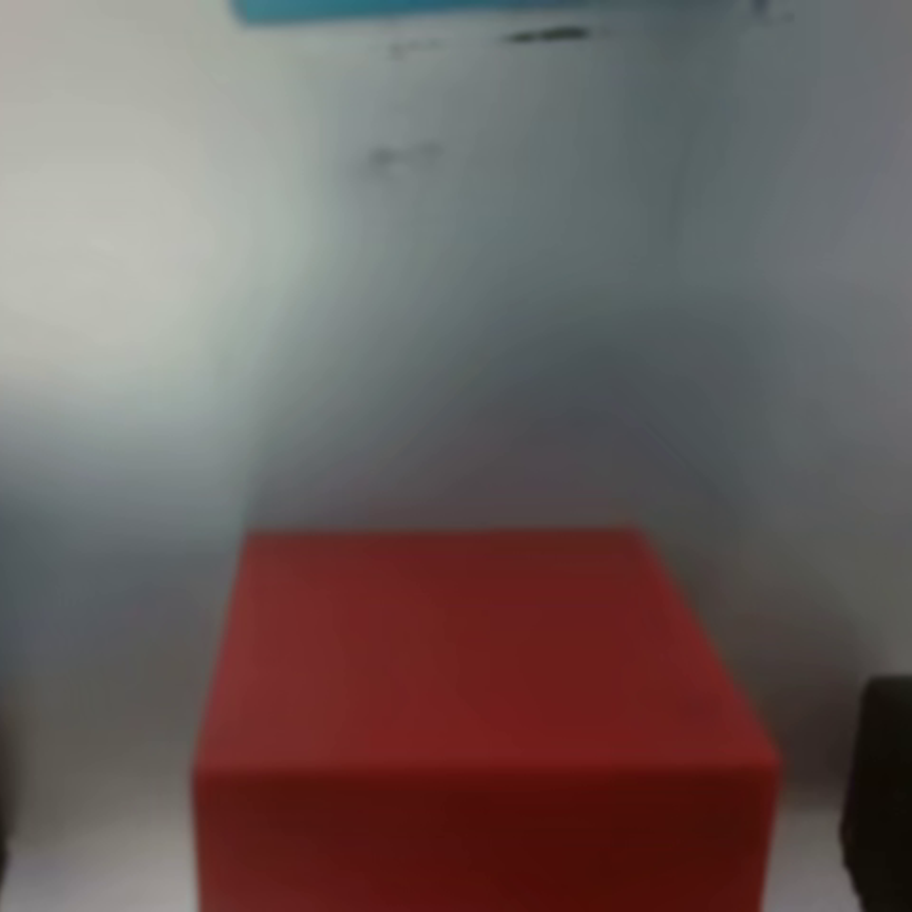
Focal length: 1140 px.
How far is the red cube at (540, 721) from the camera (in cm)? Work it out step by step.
True size ≈ 4.2 cm
Edge pixels: (204, 721), (759, 721)
Apparent size = 759 − 204 = 555 px
Distance from the camera = focal length × true size / apparent size = 1140 × 4.2 / 555 = 8.6 cm
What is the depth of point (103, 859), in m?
0.132
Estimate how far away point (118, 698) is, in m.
0.126
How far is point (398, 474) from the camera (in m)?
0.119
